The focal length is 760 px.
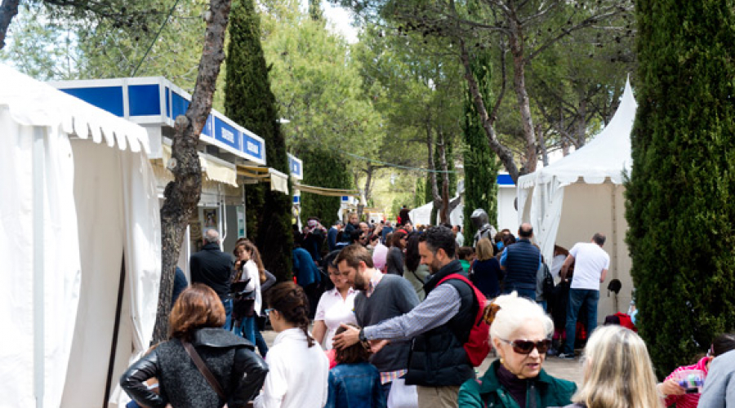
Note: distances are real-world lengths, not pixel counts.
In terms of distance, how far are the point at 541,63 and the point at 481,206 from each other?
16.9 feet

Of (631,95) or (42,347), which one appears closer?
(42,347)

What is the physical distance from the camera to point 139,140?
5.45 meters

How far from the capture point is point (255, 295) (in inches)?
370

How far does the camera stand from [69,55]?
92.8 feet

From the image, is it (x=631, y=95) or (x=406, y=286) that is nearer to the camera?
(x=406, y=286)

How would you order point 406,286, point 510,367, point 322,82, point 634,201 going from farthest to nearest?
point 322,82
point 634,201
point 406,286
point 510,367

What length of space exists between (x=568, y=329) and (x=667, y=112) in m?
5.35

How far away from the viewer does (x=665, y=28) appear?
557 cm

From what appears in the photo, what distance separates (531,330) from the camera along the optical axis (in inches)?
108

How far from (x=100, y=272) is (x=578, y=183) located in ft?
29.2

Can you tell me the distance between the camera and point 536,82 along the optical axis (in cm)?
2708

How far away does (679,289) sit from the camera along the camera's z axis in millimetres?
5449

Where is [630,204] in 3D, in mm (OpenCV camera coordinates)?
(2116, 3, 6102)

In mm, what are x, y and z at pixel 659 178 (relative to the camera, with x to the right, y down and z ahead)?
(2159, -190, 5598)

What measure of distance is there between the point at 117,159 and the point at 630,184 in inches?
159

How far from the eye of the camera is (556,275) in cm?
1141

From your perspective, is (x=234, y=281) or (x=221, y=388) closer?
(x=221, y=388)

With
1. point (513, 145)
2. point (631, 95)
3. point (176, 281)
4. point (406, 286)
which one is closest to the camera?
point (406, 286)

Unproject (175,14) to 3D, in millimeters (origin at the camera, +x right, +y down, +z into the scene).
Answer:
(-4457, -4401, 17547)

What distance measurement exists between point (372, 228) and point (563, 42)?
756 cm

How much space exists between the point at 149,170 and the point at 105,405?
188 centimetres

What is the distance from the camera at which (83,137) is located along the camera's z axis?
453 cm
